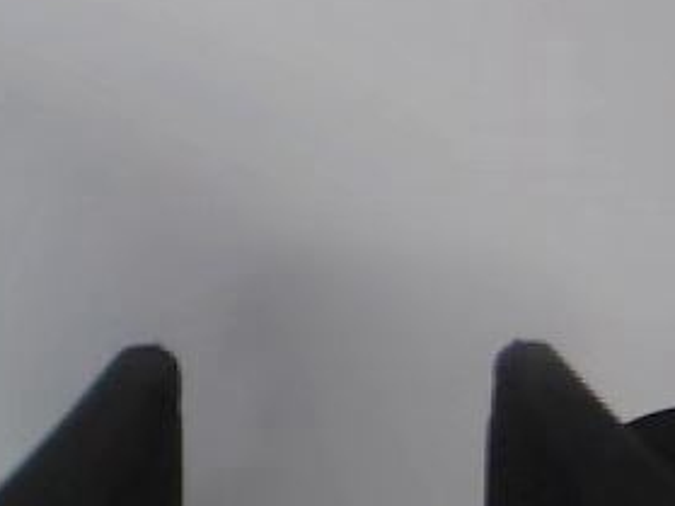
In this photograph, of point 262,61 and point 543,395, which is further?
point 262,61

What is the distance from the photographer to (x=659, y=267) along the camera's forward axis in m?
0.316

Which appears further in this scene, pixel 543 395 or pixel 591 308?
pixel 591 308

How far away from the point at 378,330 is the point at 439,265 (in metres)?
0.023

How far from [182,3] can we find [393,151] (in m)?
0.063

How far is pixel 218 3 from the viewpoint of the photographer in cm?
27.8

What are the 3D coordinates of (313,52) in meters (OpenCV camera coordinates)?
(-0.006, -0.048, 0.285)

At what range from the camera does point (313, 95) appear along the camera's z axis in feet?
0.943

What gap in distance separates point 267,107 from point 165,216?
0.036m

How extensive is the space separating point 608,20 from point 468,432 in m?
0.112

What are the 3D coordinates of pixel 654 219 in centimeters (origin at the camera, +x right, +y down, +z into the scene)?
(8.2, -0.9, 31.2)

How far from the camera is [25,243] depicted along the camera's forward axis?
0.286 m

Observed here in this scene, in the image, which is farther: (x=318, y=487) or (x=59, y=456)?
(x=318, y=487)

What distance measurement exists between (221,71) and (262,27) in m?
0.014

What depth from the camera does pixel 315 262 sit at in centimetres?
29.9

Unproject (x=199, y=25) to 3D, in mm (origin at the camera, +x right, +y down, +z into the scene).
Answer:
(-33, -54, 278)

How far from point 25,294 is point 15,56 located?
5.7 cm

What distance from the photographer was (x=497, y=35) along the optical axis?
0.291m

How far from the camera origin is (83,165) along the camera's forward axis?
283 mm

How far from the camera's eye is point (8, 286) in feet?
0.945

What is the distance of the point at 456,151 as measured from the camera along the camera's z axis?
298mm
